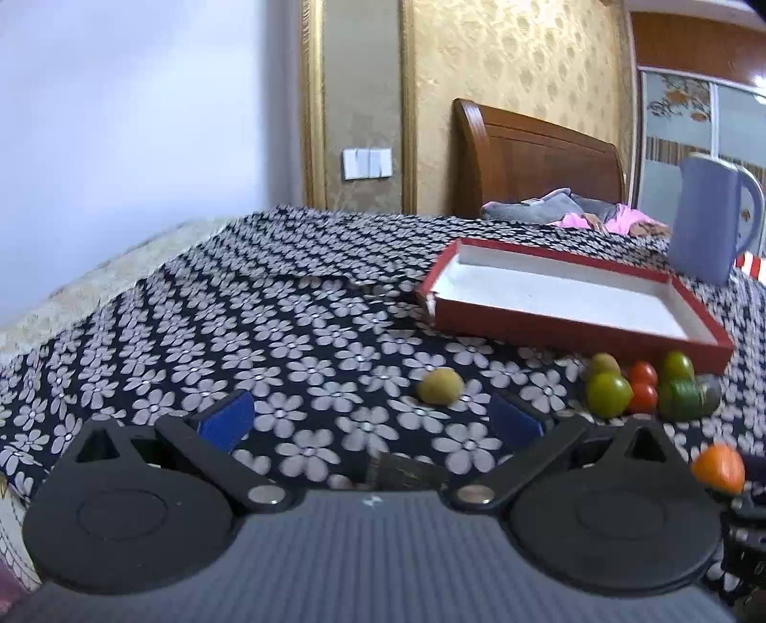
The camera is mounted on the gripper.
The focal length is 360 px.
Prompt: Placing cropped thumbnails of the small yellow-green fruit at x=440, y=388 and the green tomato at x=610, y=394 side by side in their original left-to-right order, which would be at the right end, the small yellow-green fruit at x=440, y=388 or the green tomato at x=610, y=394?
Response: the green tomato

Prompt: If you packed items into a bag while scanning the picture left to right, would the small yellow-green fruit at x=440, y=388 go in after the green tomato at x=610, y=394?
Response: no

